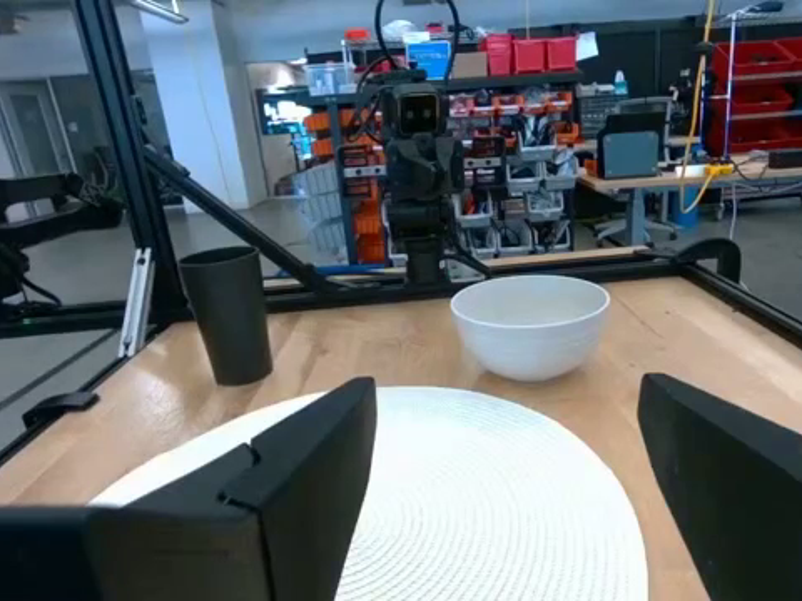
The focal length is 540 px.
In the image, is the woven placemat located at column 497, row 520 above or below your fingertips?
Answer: below
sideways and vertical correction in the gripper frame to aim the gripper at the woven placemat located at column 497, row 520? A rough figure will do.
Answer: right 2 cm / down 19 cm
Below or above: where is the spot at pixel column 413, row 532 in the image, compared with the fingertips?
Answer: below
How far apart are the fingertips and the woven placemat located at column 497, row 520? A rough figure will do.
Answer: 25 cm
